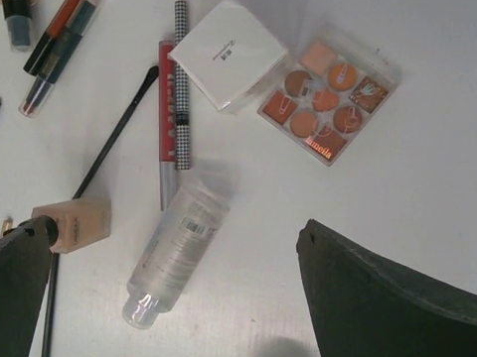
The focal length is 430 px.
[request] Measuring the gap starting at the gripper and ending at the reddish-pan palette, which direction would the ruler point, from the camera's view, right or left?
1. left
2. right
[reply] 2. right
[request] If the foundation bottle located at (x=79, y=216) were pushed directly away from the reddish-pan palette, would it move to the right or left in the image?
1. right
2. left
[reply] 2. left
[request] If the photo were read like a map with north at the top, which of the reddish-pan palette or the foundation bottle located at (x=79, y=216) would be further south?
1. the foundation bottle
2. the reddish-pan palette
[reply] 1. the foundation bottle
